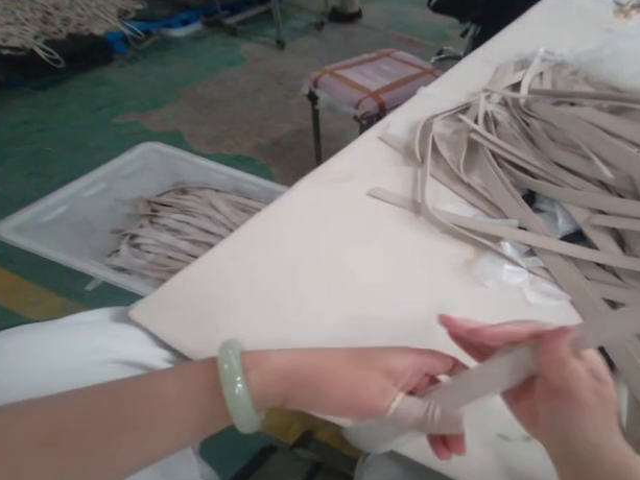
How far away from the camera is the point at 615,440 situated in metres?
0.153

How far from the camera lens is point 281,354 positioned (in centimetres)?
20.1

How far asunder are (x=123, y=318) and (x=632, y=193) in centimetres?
57.3

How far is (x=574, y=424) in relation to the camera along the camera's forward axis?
0.157 meters

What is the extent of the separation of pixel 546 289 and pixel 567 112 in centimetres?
31.8

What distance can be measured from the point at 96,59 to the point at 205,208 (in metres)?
1.766

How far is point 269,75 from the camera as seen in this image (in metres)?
2.204

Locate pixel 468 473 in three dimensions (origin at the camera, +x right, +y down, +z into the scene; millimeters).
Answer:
(117, 252, 225)

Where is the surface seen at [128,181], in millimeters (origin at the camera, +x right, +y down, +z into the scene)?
(-529, -217, 1121)

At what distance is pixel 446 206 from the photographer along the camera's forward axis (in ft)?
1.384

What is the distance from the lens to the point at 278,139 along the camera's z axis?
1710mm

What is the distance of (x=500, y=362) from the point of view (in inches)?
7.58

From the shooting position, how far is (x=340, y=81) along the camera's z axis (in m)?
2.105

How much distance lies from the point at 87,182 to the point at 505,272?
3.634 ft

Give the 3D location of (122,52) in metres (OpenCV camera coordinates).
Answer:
(-1.021, -1.349, 2.212)

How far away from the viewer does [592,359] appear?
0.553 ft

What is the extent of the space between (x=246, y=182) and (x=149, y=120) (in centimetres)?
99.7
